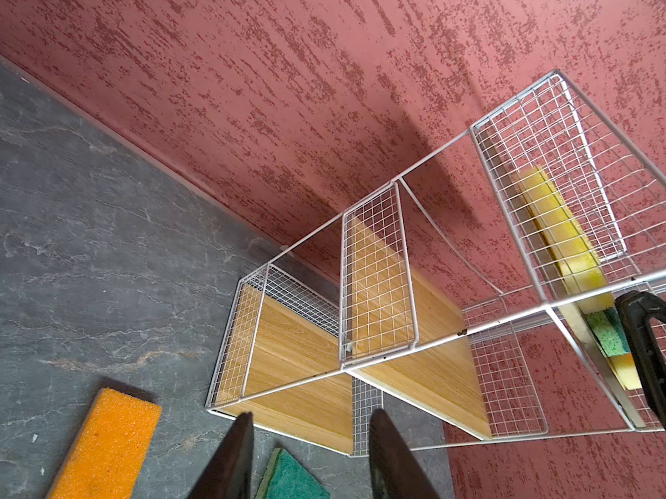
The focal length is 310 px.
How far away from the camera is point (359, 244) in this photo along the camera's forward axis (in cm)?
39.4

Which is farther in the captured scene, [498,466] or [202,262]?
[498,466]

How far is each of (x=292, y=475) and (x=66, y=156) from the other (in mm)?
519

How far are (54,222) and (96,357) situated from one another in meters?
0.161

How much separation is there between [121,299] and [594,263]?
484 millimetres

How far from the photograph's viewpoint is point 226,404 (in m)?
0.381

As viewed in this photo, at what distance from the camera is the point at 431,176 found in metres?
0.547

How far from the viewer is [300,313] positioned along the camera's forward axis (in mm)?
611

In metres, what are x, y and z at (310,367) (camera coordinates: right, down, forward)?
(-0.044, 0.200, 0.571)

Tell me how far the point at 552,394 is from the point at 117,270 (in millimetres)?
972

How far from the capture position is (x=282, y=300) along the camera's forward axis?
58.9 cm

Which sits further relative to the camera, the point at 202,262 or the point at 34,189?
the point at 202,262

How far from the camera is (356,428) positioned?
0.617 meters

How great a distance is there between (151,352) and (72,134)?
30.5cm

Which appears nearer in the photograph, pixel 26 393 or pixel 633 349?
pixel 633 349

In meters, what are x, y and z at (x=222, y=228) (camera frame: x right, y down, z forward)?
(-0.201, -0.036, 0.558)

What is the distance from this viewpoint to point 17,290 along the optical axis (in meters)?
0.309

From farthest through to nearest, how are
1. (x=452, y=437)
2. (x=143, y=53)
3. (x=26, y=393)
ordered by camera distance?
(x=452, y=437) → (x=143, y=53) → (x=26, y=393)

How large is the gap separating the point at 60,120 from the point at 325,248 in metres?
0.486

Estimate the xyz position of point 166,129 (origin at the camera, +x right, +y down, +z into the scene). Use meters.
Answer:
(-0.267, -0.179, 0.485)

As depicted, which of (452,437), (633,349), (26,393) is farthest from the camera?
(452,437)

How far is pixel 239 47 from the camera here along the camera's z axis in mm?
397

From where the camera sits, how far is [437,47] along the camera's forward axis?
0.396 metres
